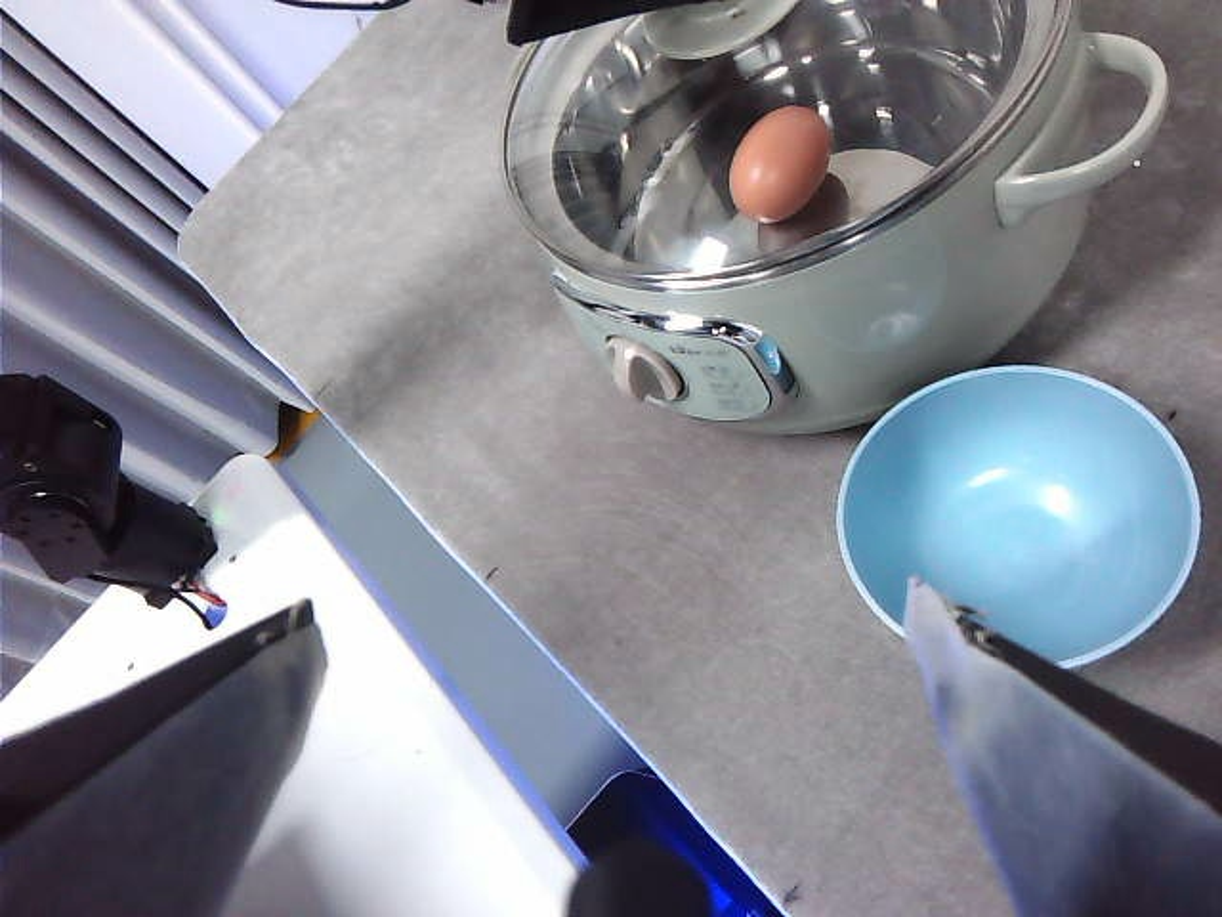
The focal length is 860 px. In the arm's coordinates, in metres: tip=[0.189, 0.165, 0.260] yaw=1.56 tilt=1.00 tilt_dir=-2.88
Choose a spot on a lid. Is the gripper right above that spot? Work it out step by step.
Lid: pixel (631, 134)
Going straight down, the gripper lands at: (865, 858)
Gap right in the image: about -0.059 m
Gap up in the image: about 0.334 m
Image right, in the arm's axes = (cos(yaw), sin(yaw)) = (cos(1.56), sin(1.56)) = (0.011, 1.000)
Image up, in the arm's axes = (-sin(yaw), cos(yaw)) = (-1.000, 0.011)
Move = gap right * image right + gap up * image up = -0.059 * (0.011, 1.000) + 0.334 * (-1.000, 0.011) = (-0.335, -0.055) m
New position = tip + move = (0.189, 0.165) + (-0.335, -0.055) = (-0.146, 0.110) m
Length of the move = sqrt((-0.335)^2 + (-0.055)^2) = 0.339 m
Lined up (within 0.02 m)? 0.339 >= 0.02, so no
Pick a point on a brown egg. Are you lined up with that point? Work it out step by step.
Brown egg: pixel (781, 161)
Going straight down, the gripper lands at: (865, 858)
Gap right in the image: about 0.016 m (as if seen from straight overhead; perspective puts the point's pixel left of the landing spot)
Gap up in the image: about 0.277 m
Image right, in the arm's axes = (cos(yaw), sin(yaw)) = (cos(1.56), sin(1.56)) = (0.011, 1.000)
Image up, in the arm's axes = (-sin(yaw), cos(yaw)) = (-1.000, 0.011)
Move = gap right * image right + gap up * image up = 0.016 * (0.011, 1.000) + 0.277 * (-1.000, 0.011) = (-0.277, 0.019) m
New position = tip + move = (0.189, 0.165) + (-0.277, 0.019) = (-0.088, 0.184) m
Length of the move = sqrt((-0.277)^2 + 0.019^2) = 0.278 m
Lined up (within 0.02 m)? 0.278 >= 0.02, so no
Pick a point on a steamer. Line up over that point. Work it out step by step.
Steamer: pixel (841, 308)
Going straight down, the gripper lands at: (865, 858)
Gap right in the image: about 0.032 m (as if seen from straight overhead; perspective puts the point's pixel left of the landing spot)
Gap up in the image: about 0.168 m
Image right, in the arm's axes = (cos(yaw), sin(yaw)) = (cos(1.56), sin(1.56)) = (0.011, 1.000)
Image up, in the arm's axes = (-sin(yaw), cos(yaw)) = (-1.000, 0.011)
Move = gap right * image right + gap up * image up = 0.032 * (0.011, 1.000) + 0.168 * (-1.000, 0.011) = (-0.168, 0.034) m
New position = tip + move = (0.189, 0.165) + (-0.168, 0.034) = (0.021, 0.199) m
Length of the move = sqrt((-0.168)^2 + 0.034^2) = 0.171 m
Lined up before the move (within 0.02 m)? 0.171 >= 0.02, so no
